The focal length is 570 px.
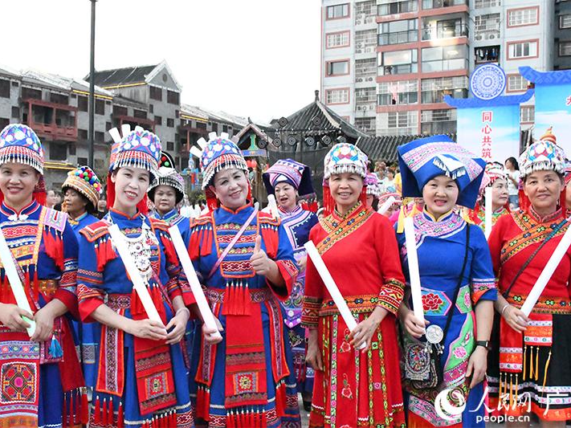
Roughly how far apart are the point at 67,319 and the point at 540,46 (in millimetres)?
35806

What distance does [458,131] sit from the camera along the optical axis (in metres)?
16.1

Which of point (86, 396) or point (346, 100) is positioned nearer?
point (86, 396)

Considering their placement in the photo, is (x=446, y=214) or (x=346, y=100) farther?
(x=346, y=100)

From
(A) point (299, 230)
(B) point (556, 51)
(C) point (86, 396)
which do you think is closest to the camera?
(C) point (86, 396)

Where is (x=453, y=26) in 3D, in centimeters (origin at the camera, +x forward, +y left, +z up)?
(3467, -1013, 1129)

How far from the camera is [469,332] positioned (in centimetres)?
294

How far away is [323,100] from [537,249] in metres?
36.6

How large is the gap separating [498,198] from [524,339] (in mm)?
2726

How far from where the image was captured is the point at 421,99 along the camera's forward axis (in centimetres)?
3547

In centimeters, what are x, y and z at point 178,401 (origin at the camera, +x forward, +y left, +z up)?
(297, 55, -97)

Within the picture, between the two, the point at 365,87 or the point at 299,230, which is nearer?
the point at 299,230

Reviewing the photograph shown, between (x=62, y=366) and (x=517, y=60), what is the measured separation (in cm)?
3580

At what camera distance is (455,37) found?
34516 mm

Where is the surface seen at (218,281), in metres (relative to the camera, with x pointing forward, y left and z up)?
(3.21, 0.38, -0.38)

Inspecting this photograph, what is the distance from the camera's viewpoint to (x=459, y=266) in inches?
116

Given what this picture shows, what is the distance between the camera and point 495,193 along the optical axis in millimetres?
5694

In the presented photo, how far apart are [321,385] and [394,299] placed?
2.16ft

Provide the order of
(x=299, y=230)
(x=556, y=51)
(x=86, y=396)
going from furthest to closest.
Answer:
(x=556, y=51) → (x=299, y=230) → (x=86, y=396)

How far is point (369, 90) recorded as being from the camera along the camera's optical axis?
37998 millimetres

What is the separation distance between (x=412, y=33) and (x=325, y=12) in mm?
6318

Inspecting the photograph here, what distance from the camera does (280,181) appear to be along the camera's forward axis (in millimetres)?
5199

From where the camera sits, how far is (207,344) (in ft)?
10.5
